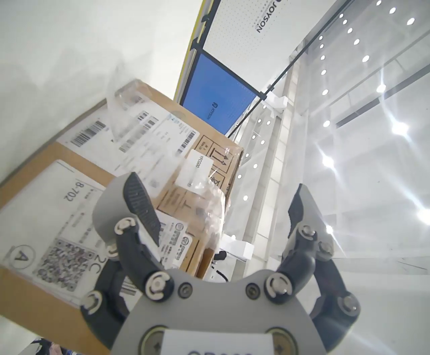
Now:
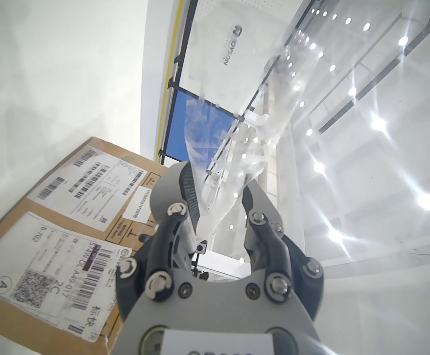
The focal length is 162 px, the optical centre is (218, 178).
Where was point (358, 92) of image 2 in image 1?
[387, 90]
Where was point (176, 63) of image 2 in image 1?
[203, 22]
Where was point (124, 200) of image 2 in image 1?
[177, 163]
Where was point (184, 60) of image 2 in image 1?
[213, 19]
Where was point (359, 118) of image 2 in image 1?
[382, 118]
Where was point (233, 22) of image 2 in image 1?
out of view
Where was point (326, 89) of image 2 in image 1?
[354, 81]
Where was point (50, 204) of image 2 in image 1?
[88, 155]
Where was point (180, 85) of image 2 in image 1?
[204, 48]
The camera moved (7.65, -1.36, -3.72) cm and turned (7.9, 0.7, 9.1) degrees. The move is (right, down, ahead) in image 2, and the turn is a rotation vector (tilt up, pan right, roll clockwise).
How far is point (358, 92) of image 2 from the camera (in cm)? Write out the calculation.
Match in image 1: (387, 90)
Lens distortion: too large to triangulate
Depth by eye ≈ 365.6 cm
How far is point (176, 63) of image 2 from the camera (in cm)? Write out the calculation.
Match in image 1: (203, 22)
Lens distortion: too large to triangulate
Depth by eye ≈ 221.9 cm
